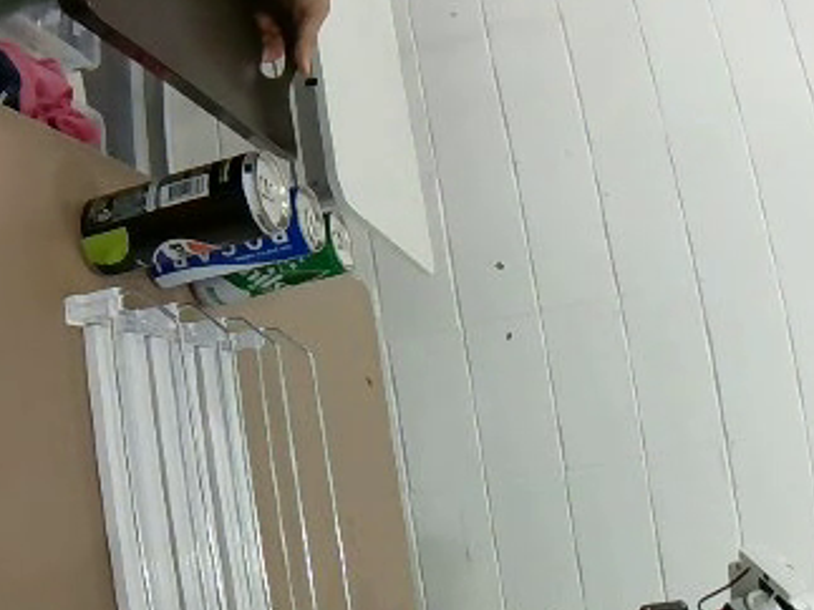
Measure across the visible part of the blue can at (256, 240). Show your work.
Real span ≈ 13.2 cm
Edges: (158, 283), (320, 213)
Span in the image = √((320 - 158)² + (283 - 213)²) = 176 px
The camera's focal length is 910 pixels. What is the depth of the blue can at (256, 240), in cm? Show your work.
Depth = focal length · real span / span in the image = 910 · 13.2 / 176 = 68.2 cm
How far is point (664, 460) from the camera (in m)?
2.06
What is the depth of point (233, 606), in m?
0.70
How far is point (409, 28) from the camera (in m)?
2.25
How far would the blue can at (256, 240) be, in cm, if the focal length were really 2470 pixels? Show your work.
Depth = focal length · real span / span in the image = 2470 · 13.2 / 176 = 185.2 cm
